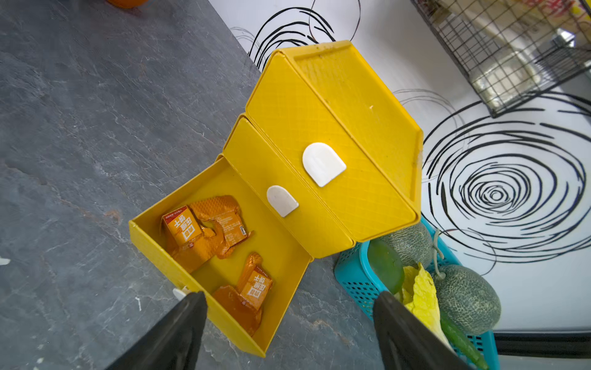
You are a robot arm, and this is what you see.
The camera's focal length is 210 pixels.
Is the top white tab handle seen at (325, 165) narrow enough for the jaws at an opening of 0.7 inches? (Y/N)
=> N.
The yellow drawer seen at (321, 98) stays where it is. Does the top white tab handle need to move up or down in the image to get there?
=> Up.
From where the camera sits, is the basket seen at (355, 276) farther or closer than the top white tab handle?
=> Farther.
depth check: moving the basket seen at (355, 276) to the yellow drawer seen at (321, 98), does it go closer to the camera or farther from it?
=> Closer.
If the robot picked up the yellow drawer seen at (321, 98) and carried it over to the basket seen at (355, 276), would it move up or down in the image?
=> Down.
